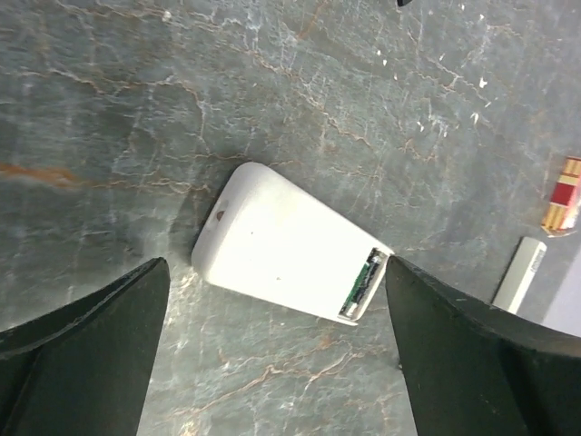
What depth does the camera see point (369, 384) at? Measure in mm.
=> Looks like 322 mm.
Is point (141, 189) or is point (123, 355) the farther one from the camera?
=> It would be point (141, 189).
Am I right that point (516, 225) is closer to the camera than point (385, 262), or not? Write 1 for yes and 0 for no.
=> 0
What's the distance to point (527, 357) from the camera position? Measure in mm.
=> Close to 66 mm.
